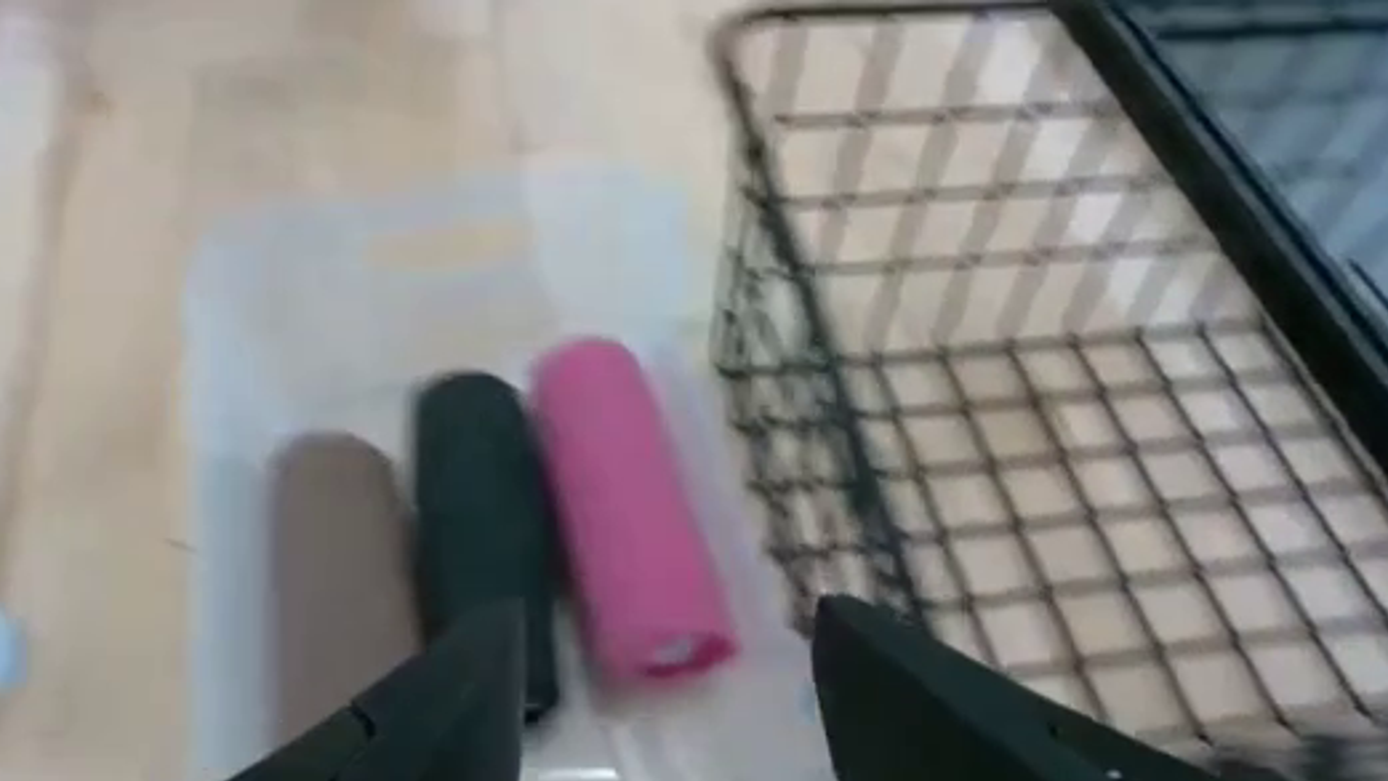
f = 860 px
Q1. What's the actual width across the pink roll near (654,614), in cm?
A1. Roughly 3.7 cm.

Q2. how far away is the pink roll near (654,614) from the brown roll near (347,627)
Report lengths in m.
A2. Close to 0.081 m.

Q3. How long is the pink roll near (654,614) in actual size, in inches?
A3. close to 4.3 in

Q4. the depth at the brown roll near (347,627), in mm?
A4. The brown roll near (347,627) sits about 223 mm away.

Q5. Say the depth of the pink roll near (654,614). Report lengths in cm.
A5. Around 23.4 cm.

